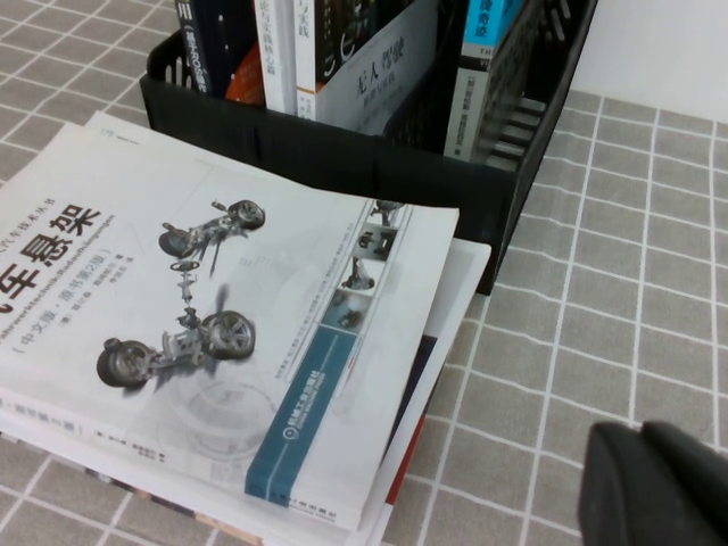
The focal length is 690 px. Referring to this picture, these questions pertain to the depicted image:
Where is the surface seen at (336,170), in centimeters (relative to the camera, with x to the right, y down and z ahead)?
(-1.6, -7.3, 42.7)

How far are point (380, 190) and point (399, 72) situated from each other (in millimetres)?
142

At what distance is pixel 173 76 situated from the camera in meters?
0.47

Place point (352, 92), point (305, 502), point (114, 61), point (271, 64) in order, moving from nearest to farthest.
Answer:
point (305, 502), point (271, 64), point (352, 92), point (114, 61)

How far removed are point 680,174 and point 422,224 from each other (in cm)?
27.8

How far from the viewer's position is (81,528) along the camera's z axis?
1.106 ft

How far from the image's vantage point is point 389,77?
0.51 m

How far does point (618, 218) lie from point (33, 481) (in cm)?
42.2

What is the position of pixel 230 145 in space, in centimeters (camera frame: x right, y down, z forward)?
(-8.6, -9.4, 45.2)

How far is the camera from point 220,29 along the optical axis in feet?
1.37

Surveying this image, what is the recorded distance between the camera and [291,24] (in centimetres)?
38.4

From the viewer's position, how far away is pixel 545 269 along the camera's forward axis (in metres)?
0.48

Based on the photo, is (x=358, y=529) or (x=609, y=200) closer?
(x=358, y=529)

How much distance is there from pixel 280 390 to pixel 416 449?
0.308ft

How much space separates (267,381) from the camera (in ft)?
1.09

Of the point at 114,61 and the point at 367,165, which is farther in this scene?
the point at 114,61

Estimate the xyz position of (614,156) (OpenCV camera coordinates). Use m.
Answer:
(0.207, -0.108, 0.569)

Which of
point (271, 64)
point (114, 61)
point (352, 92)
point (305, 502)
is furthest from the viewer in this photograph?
point (114, 61)

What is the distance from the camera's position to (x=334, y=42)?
40.8cm

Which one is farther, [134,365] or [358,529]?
[134,365]

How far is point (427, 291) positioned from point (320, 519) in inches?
5.29

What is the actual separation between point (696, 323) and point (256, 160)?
30.7cm

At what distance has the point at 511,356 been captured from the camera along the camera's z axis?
1.399 feet
